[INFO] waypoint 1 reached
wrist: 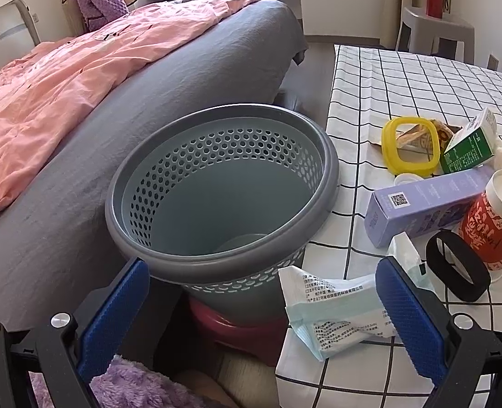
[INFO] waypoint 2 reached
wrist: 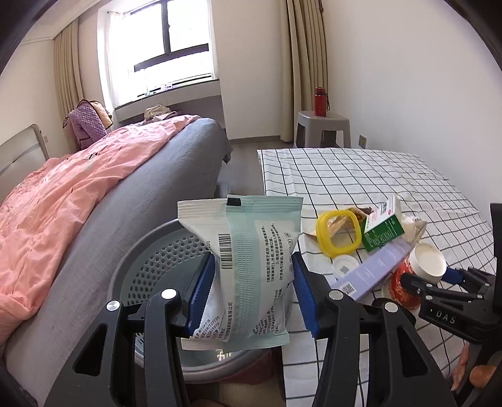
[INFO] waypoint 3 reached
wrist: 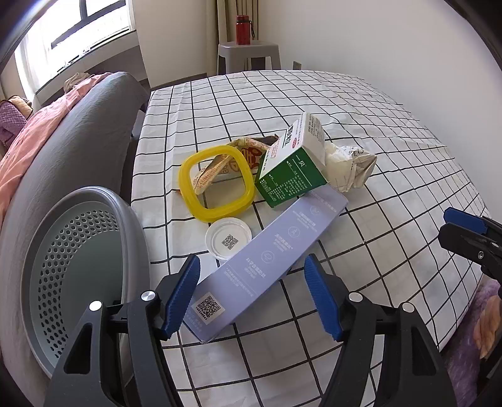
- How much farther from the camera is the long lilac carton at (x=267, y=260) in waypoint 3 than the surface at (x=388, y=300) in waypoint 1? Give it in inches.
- 0.8 in.
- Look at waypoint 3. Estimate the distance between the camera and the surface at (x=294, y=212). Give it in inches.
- 5.4 in.
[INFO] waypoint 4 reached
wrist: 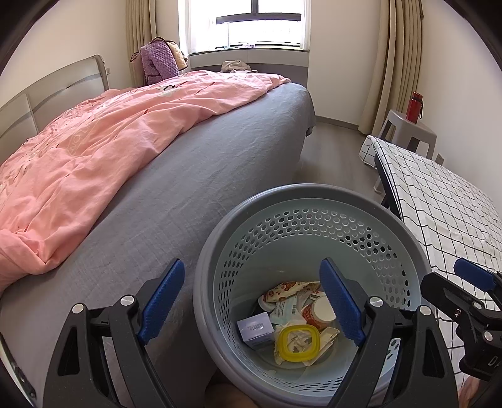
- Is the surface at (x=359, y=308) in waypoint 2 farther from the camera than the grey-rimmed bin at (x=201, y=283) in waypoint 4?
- No.
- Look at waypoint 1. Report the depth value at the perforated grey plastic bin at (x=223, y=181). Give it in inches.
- 18.2 in.
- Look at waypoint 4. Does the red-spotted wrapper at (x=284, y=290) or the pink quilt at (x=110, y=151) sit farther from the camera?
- The red-spotted wrapper.
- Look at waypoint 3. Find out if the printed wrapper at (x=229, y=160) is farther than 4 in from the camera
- Yes.
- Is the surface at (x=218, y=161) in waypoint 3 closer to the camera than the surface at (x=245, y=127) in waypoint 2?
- Yes.
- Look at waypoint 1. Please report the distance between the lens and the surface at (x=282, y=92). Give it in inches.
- 54.6 in.
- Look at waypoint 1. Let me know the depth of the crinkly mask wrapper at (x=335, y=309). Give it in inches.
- 6.6 in.
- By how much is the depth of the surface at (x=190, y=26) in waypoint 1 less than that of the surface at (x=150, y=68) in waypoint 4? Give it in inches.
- 19.1 in.
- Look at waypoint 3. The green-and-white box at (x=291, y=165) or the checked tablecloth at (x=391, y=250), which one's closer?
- The green-and-white box.
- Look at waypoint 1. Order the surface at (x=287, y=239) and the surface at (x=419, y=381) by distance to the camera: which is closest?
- The surface at (x=419, y=381).
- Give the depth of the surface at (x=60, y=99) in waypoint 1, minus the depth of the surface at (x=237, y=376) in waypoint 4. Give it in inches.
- 11.4 in.
